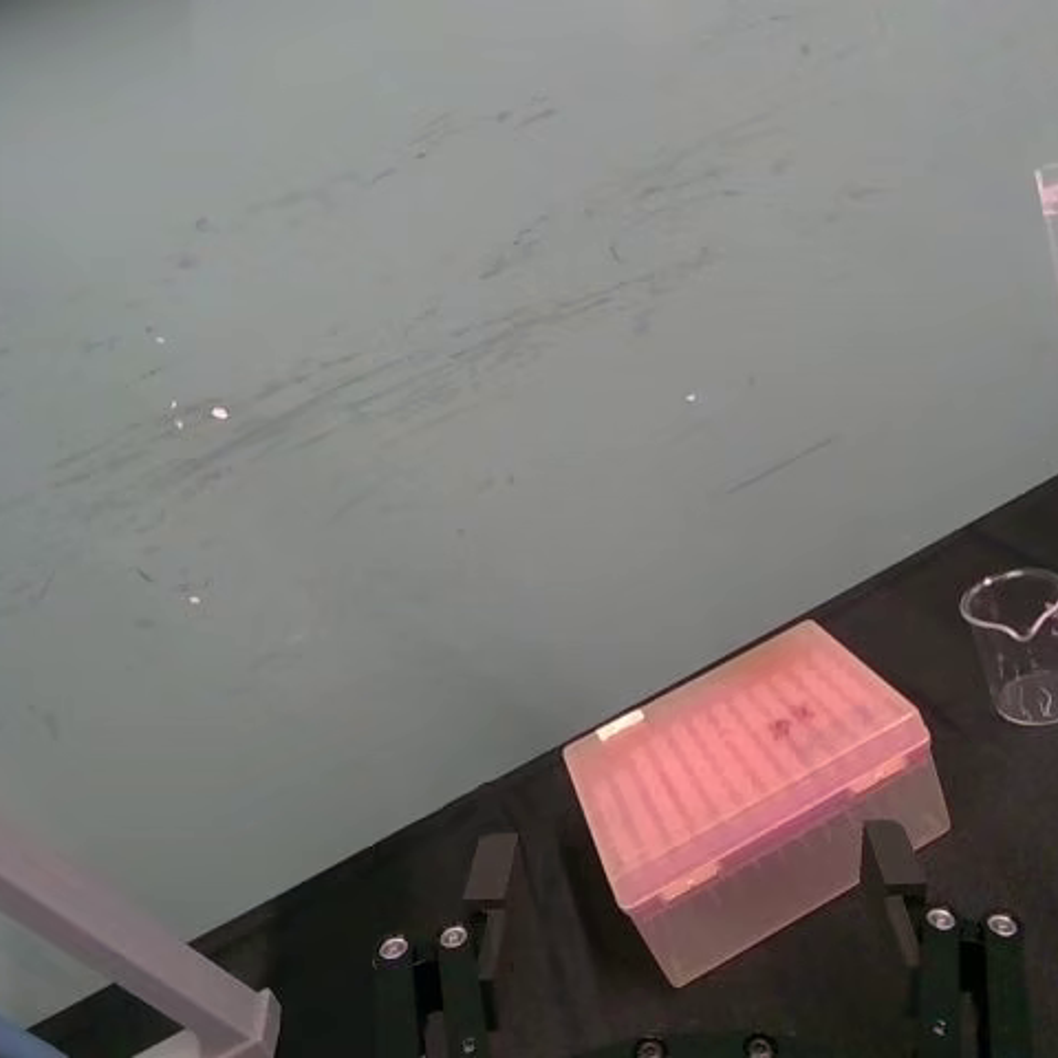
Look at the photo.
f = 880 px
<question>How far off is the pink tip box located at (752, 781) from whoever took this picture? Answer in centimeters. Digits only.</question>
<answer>29.6</answer>
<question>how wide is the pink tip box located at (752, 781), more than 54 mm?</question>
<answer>Yes</answer>
